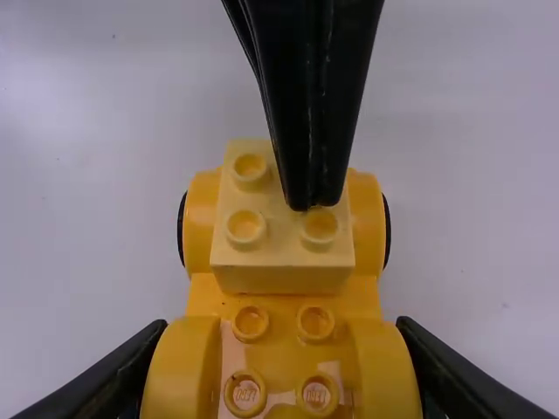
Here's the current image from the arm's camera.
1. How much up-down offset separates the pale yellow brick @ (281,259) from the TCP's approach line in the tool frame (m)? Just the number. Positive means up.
0.028
